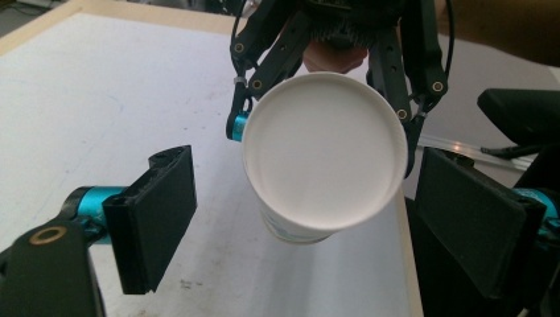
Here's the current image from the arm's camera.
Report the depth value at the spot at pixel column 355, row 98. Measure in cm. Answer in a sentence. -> The spot at pixel column 355, row 98 has a depth from the camera of 10cm.
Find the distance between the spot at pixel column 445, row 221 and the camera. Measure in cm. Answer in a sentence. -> The camera sees the spot at pixel column 445, row 221 at a depth of 9cm.
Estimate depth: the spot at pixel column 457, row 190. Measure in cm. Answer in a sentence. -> The spot at pixel column 457, row 190 lies at roughly 8cm from the camera.
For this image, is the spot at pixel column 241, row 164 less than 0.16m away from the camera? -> Nope
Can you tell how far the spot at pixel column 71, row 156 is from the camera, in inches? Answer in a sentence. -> The distance between the lens and the spot at pixel column 71, row 156 is 11in.
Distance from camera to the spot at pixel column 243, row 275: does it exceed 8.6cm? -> Yep
